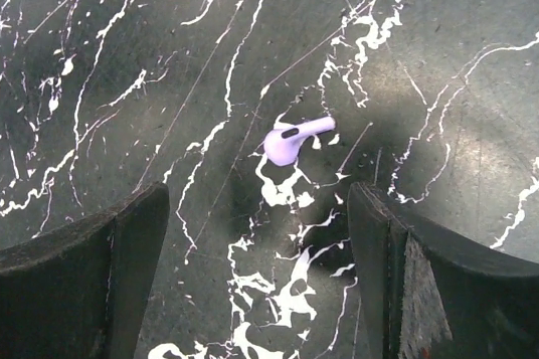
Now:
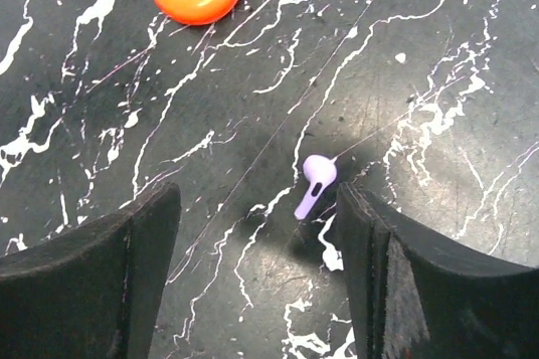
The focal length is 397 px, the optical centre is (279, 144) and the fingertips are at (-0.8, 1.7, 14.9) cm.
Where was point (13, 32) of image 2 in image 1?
out of view
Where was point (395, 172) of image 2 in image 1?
[331, 95]
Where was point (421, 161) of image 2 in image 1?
[358, 80]
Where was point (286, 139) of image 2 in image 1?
[216, 71]
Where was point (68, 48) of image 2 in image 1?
[3, 0]
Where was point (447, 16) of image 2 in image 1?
out of view
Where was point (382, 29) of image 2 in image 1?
out of view
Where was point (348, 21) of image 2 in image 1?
out of view
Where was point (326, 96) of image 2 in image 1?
[254, 20]
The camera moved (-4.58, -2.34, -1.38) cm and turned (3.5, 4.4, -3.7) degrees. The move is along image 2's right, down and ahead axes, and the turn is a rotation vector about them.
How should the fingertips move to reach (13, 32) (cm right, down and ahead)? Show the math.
Same point in image 1: out of view, so can't triangulate
Estimated depth ≈ 23.6 cm
Right of the camera ≈ -16.0 cm
Down from the camera ≈ -6.7 cm
Offset = (right, down, depth) − fingertips = (-16.0, -6.7, 23.6) − (-0.8, 1.7, 14.9) = (-15.2, -8.4, 8.7) cm
Between the fingers? no
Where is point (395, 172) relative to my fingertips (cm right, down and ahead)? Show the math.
Same point in image 1: (331, 95)
Lens distortion: small
Corrected for the turn = (331, 95) rotated by (-3.5, -4.4, 3.7) degrees = (302, 122)
Parallax in x = 302 − 395 = -93 px
Pixels from centre = 302 − 279 = 23 px
Depth = (focal length × move right − pixels from centre × move ahead) / parallax = (397 × (-4.58) − 23 × (-1.38)) / (-93) = (-1818.26 − (-31.74)) / (-93) = -1786.52 / (-93) = 19.2 cm
Right of the camera = (x − centre x) × depth / focal length = (395 − 279) × 19.2 / 397 = 5.6 cm
Down from the camera = (y − centre y) × depth / focal length = (172 − 144) × 19.2 / 397 = 1.4 cm
Offset = (right, down, depth) − fingertips = (5.6, 1.4, 19.2) − (-0.8, 1.7, 14.9) = (6.4, -0.3, 4.3) cm
Between the fingers? no
